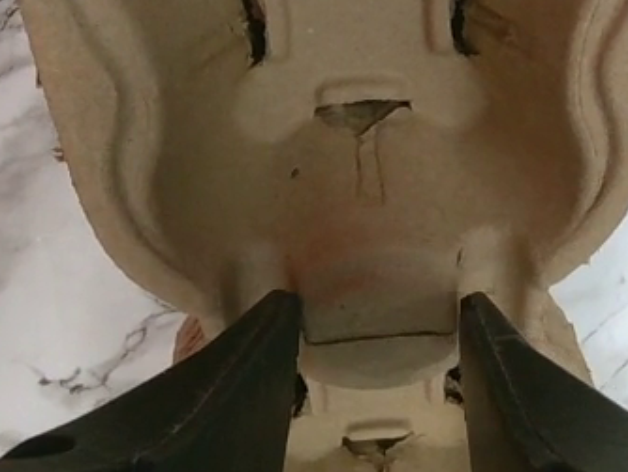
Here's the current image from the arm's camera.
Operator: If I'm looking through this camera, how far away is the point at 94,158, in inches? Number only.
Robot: 5.0
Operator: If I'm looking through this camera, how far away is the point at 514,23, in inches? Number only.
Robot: 5.3
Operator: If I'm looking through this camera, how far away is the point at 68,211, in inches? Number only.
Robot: 8.7
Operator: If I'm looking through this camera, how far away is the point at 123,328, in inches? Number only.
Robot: 9.7
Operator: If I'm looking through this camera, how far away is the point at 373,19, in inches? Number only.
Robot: 6.0
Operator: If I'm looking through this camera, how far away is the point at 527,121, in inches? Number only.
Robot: 5.5
